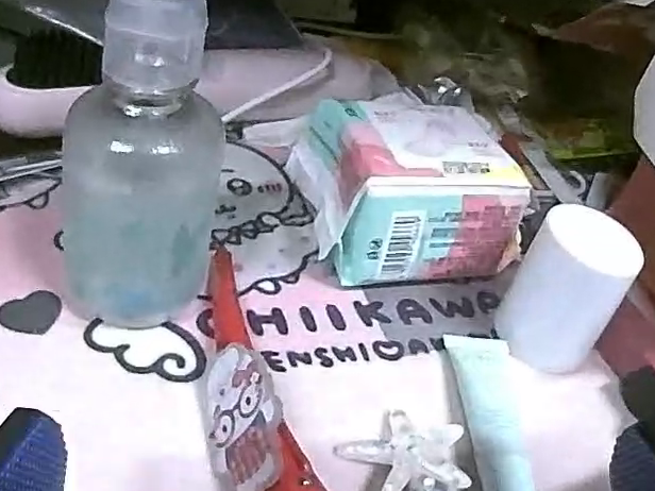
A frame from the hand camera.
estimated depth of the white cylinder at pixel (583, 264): 20.6 cm
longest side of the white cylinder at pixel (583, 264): 6.2 cm
